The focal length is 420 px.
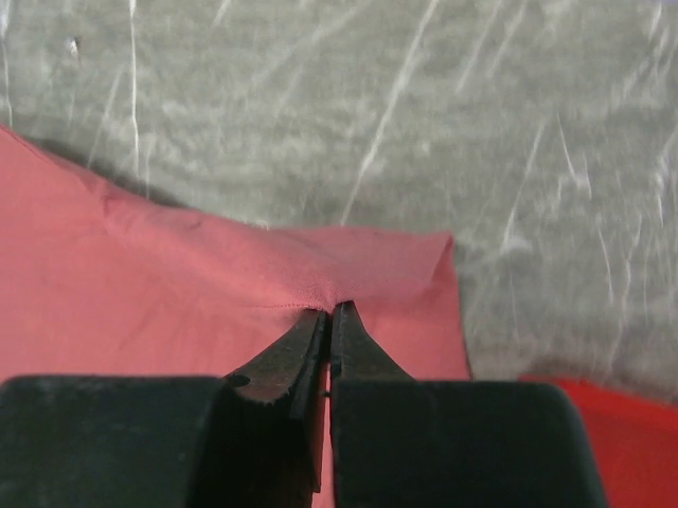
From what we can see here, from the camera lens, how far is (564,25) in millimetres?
310

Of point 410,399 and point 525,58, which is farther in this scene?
point 525,58

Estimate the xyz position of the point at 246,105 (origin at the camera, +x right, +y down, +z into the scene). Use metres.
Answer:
(-0.076, -0.111, 0.314)

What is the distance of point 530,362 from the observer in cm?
30.9

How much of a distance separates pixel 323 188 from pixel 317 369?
24.1cm

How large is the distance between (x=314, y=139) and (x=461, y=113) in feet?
0.367

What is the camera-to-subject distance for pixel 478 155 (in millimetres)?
311

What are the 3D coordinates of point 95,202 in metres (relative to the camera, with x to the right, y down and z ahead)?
(-0.185, -0.036, 0.304)

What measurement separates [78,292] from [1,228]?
0.074m

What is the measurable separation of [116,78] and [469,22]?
0.894 feet

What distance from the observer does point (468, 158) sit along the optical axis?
0.311 meters

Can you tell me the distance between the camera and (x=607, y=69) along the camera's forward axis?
0.310 metres

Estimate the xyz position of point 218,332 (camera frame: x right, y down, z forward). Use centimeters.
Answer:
(-9.6, 6.0, 31.0)

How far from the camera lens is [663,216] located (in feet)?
1.012

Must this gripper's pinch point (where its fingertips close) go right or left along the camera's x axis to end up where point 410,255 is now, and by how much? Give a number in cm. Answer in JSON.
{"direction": "right", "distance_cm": 5.2}

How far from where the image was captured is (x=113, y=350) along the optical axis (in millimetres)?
316

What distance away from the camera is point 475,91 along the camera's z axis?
12.25 inches

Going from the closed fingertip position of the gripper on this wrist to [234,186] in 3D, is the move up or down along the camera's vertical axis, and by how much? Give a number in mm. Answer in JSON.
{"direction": "up", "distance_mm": 68}

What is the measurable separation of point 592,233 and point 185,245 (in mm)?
297

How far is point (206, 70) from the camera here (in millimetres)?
314

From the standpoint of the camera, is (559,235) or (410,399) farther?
(559,235)

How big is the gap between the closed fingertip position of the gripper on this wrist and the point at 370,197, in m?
0.174

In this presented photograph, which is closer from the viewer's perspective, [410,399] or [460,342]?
[410,399]

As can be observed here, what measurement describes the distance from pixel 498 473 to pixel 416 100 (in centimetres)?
31.4

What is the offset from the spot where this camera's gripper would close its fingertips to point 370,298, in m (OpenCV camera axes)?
(0.021, 0.015, 0.148)
